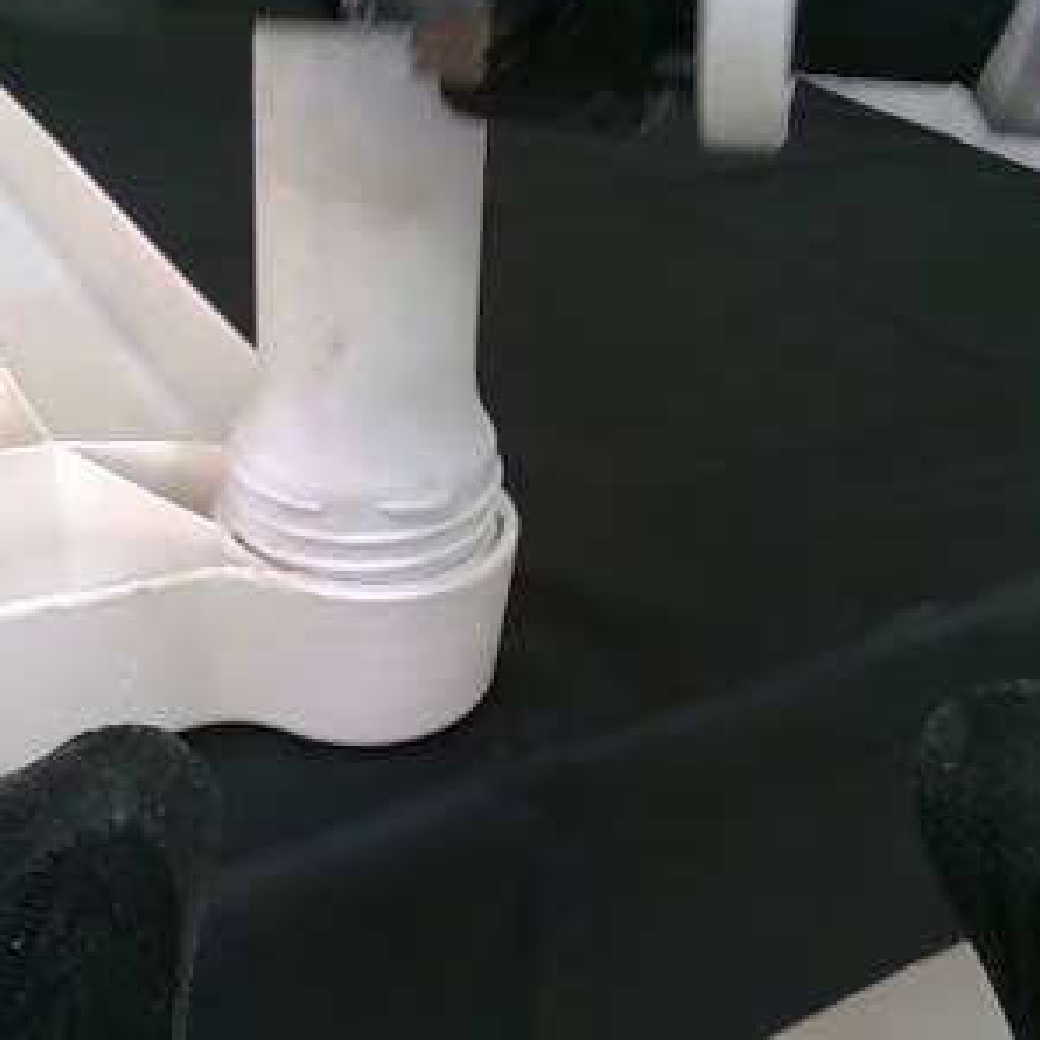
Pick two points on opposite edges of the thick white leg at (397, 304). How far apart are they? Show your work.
Actual size ≈ 3.5 cm
Edge pixels: (260, 304), (477, 304)
Size in pixels = 477 - 260 = 217 px
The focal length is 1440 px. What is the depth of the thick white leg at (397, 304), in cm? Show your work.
Depth = focal length × actual size / size in pixels = 1440 × 3.5 / 217 = 23.2 cm
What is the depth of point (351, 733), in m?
0.248
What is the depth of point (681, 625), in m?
0.305
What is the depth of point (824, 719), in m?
0.295
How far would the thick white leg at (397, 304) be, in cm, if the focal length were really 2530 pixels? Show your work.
Depth = focal length × actual size / size in pixels = 2530 × 3.5 / 217 = 40.8 cm
